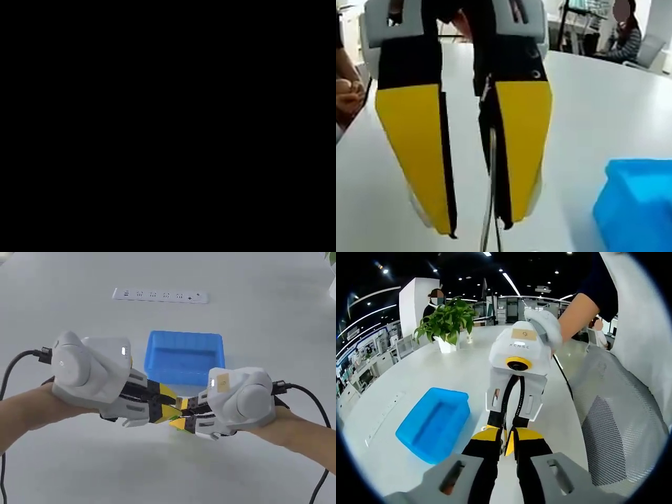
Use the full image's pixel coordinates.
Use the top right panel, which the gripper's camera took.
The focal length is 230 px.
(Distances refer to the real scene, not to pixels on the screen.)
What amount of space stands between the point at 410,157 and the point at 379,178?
0.157 metres

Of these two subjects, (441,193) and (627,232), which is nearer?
(441,193)

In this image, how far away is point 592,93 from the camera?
43.1 centimetres

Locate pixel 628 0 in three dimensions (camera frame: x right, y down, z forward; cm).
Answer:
(113.1, -117.9, 167.4)

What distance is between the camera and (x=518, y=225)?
16.8 cm

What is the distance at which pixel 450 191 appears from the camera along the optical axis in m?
0.069

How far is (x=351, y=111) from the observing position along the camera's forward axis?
1.996 feet

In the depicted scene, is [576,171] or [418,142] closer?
[418,142]

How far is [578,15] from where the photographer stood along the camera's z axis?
186.4 cm

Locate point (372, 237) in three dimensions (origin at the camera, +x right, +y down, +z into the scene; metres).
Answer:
(-0.098, 0.080, 0.138)

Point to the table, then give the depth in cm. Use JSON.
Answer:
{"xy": [602, 139], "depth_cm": 29.1}

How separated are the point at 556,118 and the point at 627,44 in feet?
6.497

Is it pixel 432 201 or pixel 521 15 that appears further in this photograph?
pixel 521 15

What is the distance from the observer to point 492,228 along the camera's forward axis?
162 millimetres

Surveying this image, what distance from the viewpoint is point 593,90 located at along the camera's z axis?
44.8 cm

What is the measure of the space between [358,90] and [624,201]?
0.788 m

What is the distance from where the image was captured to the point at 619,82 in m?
0.540

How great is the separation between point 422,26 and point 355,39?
3.809 meters
